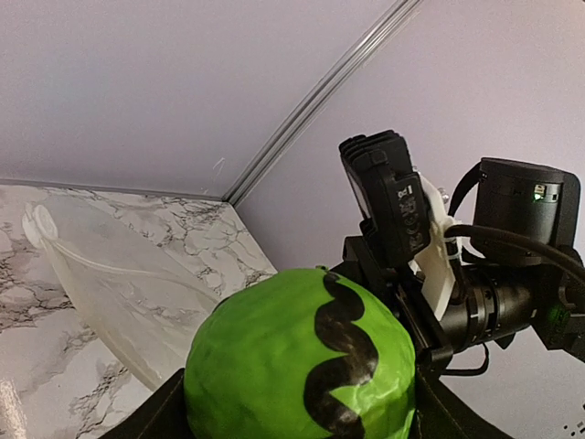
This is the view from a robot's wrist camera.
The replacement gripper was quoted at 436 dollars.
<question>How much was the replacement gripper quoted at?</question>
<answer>It was quoted at 436 dollars.</answer>
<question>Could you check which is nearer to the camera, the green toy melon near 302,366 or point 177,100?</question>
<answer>The green toy melon near 302,366 is closer.</answer>
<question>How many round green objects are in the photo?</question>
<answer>There is one round green object.</answer>
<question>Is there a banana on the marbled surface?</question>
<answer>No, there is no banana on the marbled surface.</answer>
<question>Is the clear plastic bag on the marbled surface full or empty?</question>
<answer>It looks empty.</answer>
